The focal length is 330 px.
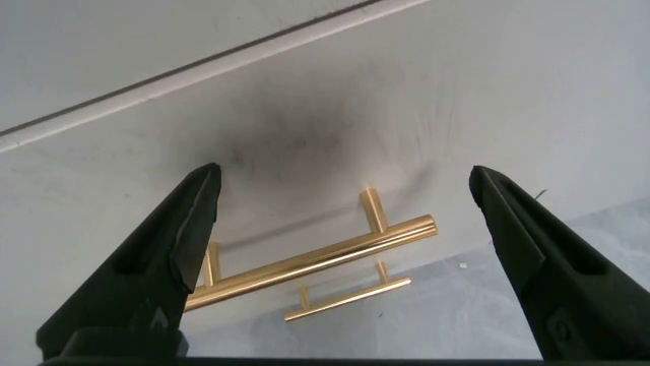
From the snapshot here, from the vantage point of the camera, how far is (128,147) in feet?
0.442

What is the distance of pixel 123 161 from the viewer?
5.53 inches

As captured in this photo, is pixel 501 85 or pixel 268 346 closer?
pixel 501 85

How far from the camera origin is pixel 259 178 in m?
0.171

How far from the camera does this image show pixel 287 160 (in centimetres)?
16.4

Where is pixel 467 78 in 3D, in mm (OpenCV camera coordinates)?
(65, -46, 147)

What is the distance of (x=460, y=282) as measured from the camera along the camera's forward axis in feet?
1.880

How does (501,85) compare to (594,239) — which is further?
(594,239)

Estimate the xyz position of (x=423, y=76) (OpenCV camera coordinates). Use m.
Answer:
(0.043, -0.044, 0.140)

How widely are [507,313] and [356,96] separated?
1.810 ft

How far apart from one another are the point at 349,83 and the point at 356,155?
1.91 inches

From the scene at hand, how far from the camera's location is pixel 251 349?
60.1cm

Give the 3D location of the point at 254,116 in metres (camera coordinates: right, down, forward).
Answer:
(-0.028, -0.027, 0.136)

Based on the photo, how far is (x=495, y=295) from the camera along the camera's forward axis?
0.552m

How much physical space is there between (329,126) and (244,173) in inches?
1.94

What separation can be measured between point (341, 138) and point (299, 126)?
2.4 centimetres

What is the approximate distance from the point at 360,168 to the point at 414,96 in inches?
2.03

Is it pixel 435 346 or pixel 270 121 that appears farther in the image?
pixel 435 346

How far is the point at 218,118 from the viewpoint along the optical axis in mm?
132

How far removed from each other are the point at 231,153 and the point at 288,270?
6.9 cm

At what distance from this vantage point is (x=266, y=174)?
0.170 meters
